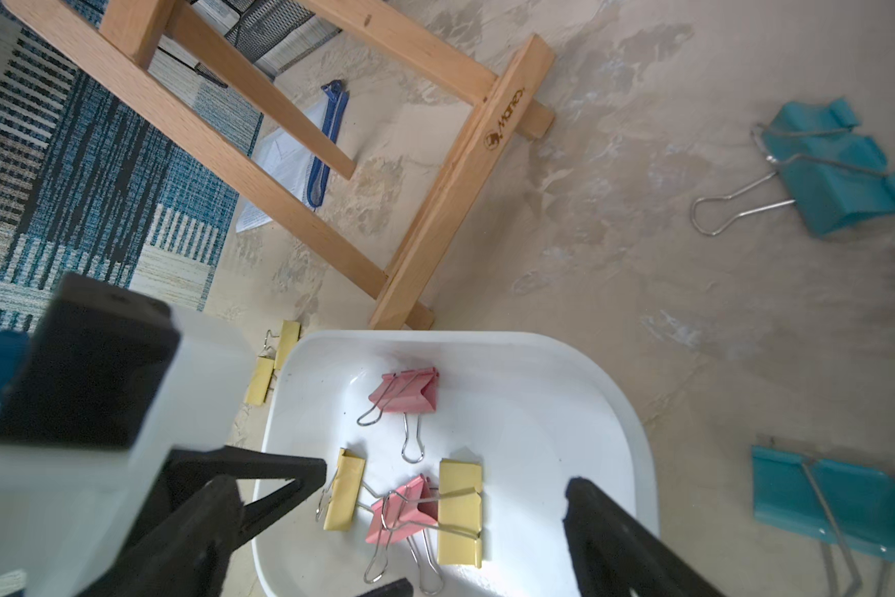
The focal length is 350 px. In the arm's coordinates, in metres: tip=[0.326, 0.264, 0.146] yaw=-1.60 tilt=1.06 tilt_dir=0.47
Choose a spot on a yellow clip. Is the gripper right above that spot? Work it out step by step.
Yellow clip: at (459, 513)
Where the gripper would land: (558, 484)
Error right in the picture ≈ -0.057 m
Error up in the picture ≈ -0.017 m
Picture right, in the arm's axes = (cos(yaw), sin(yaw)) = (cos(-1.60), sin(-1.60)) = (-0.029, -1.000)
Picture up, in the arm's axes = (-sin(yaw), cos(yaw)) = (1.000, -0.029)
Move = error right · picture right + error up · picture up = -0.057 · (-0.029, -1.000) + (-0.017) · (1.000, -0.029) = (-0.015, 0.057) m
Goal = tip + move = (0.326, 0.264) + (-0.015, 0.057) = (0.311, 0.321) m
Length of the move = √((-0.015)² + 0.057²) = 0.059 m
Lined up (within 0.02 m)? 0.059 ≥ 0.02, so no
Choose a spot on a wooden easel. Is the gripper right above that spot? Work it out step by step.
Wooden easel: at (114, 52)
Where the gripper would land: (558, 484)
Error right in the picture ≈ -0.113 m
Error up in the picture ≈ 0.183 m
Picture right, in the arm's axes = (cos(yaw), sin(yaw)) = (cos(-1.60), sin(-1.60)) = (-0.029, -1.000)
Picture up, in the arm's axes = (-sin(yaw), cos(yaw)) = (1.000, -0.029)
Move = error right · picture right + error up · picture up = -0.113 · (-0.029, -1.000) + 0.183 · (1.000, -0.029) = (0.186, 0.108) m
Goal = tip + move = (0.326, 0.264) + (0.186, 0.108) = (0.512, 0.372) m
Length of the move = √(0.186² + 0.108²) = 0.215 m
Lined up (within 0.02 m)? 0.215 ≥ 0.02, so no
